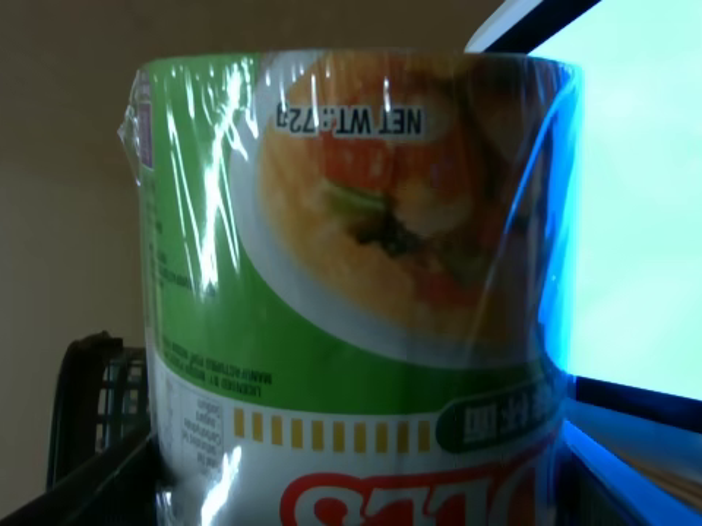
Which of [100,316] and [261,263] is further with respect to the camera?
[100,316]

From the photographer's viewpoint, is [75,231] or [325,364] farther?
[75,231]

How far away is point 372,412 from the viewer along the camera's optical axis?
6.2 cm

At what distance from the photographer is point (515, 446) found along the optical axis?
0.223 feet

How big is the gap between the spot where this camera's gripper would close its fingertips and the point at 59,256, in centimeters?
77.8

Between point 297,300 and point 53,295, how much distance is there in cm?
83.7

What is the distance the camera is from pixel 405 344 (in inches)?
2.41

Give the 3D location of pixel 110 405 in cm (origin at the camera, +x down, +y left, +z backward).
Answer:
(15.6, 26.3, -52.0)

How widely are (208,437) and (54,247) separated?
0.79m

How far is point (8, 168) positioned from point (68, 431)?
0.37 meters

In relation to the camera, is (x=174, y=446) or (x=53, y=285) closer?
(x=174, y=446)

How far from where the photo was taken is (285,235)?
0.06 meters

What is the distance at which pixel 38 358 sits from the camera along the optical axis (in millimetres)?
788

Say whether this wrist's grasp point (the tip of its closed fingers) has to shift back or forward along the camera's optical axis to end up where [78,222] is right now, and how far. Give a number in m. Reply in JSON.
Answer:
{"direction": "forward", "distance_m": 0.612}

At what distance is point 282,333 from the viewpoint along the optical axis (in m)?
0.06

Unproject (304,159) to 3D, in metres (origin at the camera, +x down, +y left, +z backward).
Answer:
(-0.013, 0.006, -0.058)

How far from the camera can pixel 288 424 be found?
6.3 cm

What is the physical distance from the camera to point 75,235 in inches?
28.19

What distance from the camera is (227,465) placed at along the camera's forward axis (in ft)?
0.22

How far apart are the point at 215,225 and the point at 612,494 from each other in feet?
0.20

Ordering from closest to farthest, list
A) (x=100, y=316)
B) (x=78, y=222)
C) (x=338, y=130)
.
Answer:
(x=338, y=130) < (x=78, y=222) < (x=100, y=316)

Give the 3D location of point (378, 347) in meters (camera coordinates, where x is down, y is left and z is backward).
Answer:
(0.011, -0.003, -0.061)

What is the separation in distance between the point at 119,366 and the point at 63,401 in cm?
7.3

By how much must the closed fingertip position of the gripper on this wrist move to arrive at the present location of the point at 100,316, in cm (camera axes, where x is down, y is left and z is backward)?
(5.3, 41.0, -68.0)

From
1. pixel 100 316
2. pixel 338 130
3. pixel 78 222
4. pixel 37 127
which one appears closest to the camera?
pixel 338 130

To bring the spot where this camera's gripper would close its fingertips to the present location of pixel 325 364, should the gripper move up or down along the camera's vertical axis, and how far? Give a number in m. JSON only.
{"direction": "up", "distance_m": 0.021}
